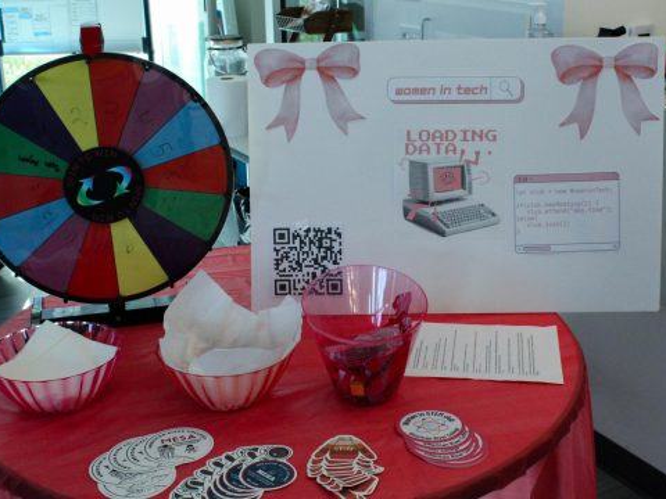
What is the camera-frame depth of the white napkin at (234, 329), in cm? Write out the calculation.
Opposite edges: (162, 323), (302, 323)
Physical size across the line of sight ≈ 19.5 cm
Apparent size = 302 - 162 = 140 px
Focal length ≈ 880 px
Depth = focal length × physical size / apparent size = 880 × 19.5 / 140 = 122.6 cm
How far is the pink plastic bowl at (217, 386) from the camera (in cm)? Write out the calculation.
Opposite edges: (158, 353), (292, 353)
Physical size across the line of sight ≈ 17.1 cm
Apparent size = 292 - 158 = 134 px
Depth = focal length × physical size / apparent size = 880 × 17.1 / 134 = 112.3 cm
